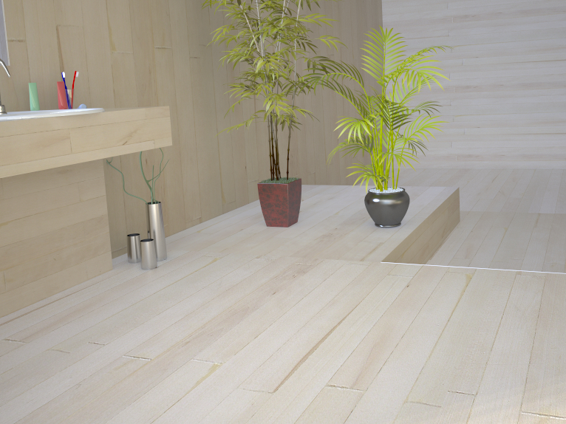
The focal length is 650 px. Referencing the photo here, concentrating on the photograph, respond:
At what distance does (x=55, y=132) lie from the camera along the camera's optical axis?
7.52 ft

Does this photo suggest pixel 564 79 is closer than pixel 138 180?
No

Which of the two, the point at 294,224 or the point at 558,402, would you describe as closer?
the point at 558,402

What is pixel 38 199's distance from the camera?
2.77 metres

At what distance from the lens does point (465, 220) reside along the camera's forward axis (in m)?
4.94

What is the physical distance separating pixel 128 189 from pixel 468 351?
2097mm

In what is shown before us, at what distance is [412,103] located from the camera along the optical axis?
7.68 m

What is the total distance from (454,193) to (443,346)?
9.18ft

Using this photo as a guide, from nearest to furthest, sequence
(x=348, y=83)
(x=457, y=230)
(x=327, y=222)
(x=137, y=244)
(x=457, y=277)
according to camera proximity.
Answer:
(x=457, y=277)
(x=137, y=244)
(x=327, y=222)
(x=457, y=230)
(x=348, y=83)

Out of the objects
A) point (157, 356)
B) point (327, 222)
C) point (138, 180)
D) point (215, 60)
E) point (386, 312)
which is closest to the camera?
point (157, 356)

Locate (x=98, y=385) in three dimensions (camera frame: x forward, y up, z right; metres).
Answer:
(1.98, -0.51, -0.54)

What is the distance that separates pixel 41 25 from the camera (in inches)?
114

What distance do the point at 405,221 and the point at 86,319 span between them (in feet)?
6.48

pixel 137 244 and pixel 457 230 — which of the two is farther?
pixel 457 230

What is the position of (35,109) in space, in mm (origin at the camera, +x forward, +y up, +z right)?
(2786, 435, -1047)

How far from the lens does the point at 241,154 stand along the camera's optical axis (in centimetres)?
460

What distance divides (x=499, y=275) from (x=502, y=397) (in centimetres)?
108

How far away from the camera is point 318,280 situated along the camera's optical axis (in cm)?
283

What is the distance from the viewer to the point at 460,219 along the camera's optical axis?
4977 millimetres

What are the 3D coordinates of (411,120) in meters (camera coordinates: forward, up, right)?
(7.73, 1.10, 1.55)

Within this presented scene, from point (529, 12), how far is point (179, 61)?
185 inches

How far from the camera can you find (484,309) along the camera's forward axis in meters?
2.36

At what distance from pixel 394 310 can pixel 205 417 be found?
3.01 ft
